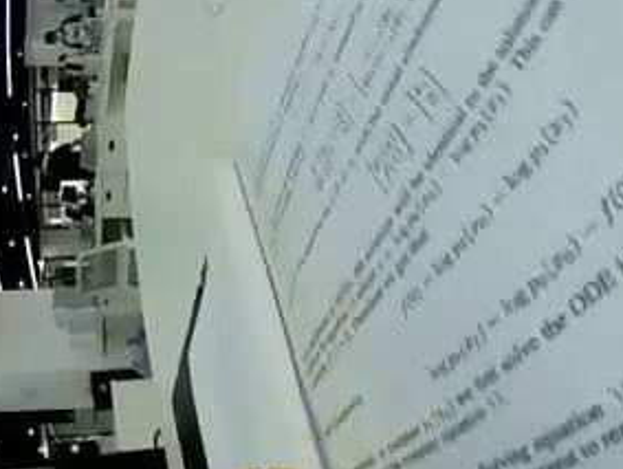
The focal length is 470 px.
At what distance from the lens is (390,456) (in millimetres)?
92

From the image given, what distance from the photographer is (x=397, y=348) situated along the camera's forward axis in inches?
3.65

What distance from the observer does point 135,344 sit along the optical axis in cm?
383.9

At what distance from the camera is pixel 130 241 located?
2.796m

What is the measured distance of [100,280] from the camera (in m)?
2.985

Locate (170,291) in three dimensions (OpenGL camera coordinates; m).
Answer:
(-0.130, -0.053, -0.415)

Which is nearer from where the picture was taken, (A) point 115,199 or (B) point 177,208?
(B) point 177,208

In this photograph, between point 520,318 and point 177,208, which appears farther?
point 177,208

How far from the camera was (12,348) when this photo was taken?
3581 millimetres

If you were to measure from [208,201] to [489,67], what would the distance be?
0.233 metres

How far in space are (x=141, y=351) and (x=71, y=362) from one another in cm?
69.6

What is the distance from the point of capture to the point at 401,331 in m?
0.092

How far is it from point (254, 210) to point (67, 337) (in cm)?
436.4

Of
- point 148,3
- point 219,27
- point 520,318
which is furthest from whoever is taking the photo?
point 148,3

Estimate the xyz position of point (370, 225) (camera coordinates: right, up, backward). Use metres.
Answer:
(0.013, 0.002, -0.102)

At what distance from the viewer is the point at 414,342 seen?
0.288ft

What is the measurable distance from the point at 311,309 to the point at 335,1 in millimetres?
84

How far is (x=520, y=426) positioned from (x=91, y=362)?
437.9cm

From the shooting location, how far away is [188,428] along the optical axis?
349mm

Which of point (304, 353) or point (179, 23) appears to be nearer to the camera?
point (304, 353)

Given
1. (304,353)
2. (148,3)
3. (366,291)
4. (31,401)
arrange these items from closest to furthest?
(366,291) < (304,353) < (148,3) < (31,401)

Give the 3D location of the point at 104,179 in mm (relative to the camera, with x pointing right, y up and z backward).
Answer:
(-1162, 331, -2444)

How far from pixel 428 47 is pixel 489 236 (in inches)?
1.46
